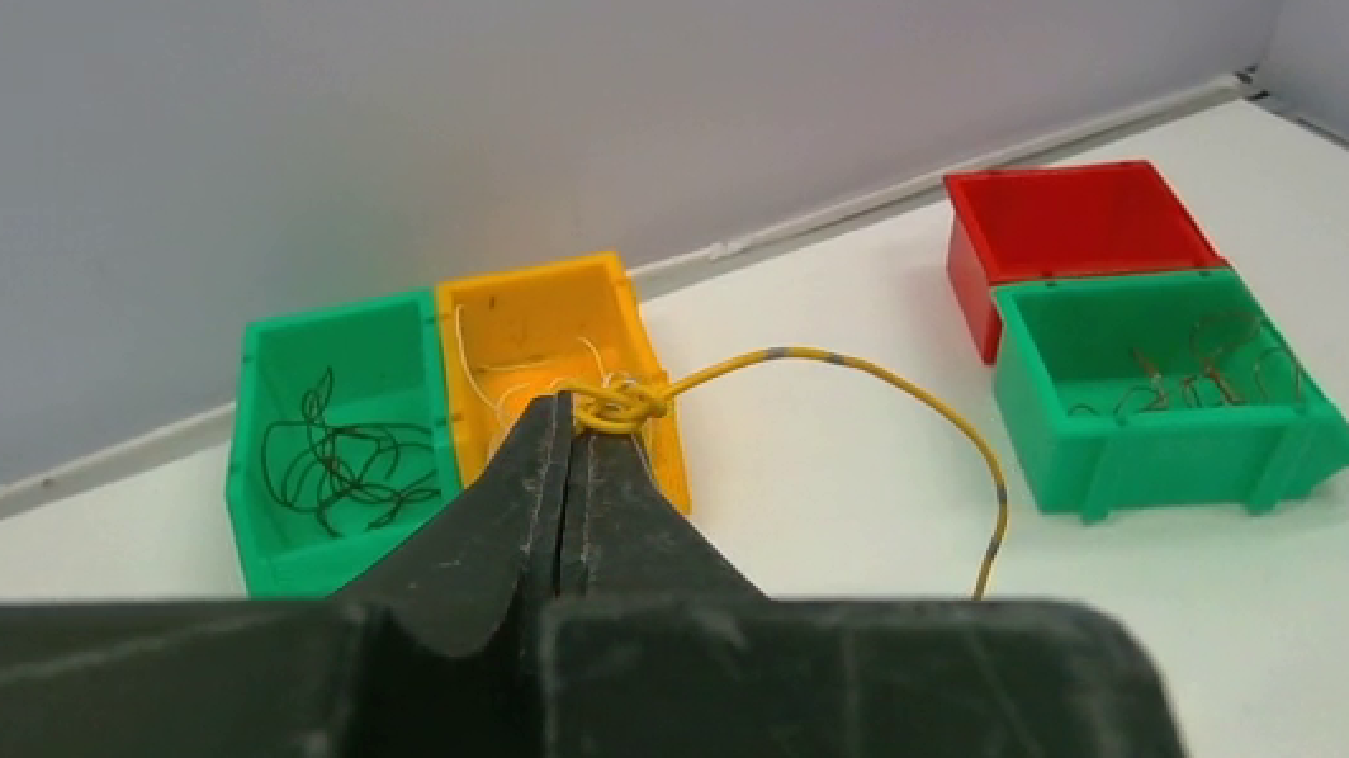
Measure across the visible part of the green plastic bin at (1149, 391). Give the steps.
Actual span ≈ 13.3 cm
Edge pixels: (1177, 272), (1192, 502)
Span in the image = √((1192 - 1177)² + (502 - 272)²) = 230 px
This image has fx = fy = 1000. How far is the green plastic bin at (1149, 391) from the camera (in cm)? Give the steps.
Distance = focal length × actual span / span in the image = 1000 × 13.3 / 230 = 57.8 cm
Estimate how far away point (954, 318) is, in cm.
68.1
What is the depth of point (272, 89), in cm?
57.9
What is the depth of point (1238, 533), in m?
0.530
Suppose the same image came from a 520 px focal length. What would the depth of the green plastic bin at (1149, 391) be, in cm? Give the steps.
Distance = focal length × actual span / span in the image = 520 × 13.3 / 230 = 30.1 cm
